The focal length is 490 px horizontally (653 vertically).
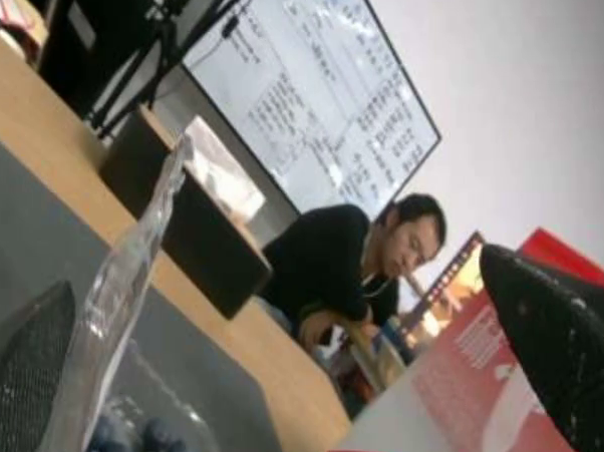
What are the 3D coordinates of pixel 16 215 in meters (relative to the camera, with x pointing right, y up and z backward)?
(-0.213, 0.006, -0.340)

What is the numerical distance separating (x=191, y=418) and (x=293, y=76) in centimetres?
229.3

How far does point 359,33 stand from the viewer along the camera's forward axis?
8.696ft

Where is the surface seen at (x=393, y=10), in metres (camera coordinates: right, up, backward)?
(0.474, 0.861, -2.725)

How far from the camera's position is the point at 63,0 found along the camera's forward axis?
6.710 feet

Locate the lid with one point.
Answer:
(128, 302)

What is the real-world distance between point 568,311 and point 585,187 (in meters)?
3.923

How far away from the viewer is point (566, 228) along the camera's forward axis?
360.6 cm

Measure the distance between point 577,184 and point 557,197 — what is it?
15.3cm

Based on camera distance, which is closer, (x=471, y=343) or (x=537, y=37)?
(x=471, y=343)

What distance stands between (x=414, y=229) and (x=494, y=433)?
4.985ft

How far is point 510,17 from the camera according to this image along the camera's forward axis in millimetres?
2991

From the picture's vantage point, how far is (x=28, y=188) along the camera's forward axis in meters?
0.381

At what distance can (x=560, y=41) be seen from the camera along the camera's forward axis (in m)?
3.155

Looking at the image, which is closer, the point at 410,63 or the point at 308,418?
the point at 308,418

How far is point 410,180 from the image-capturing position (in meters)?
3.089

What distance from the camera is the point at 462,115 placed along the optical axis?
10.058ft

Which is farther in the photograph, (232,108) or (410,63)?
(410,63)
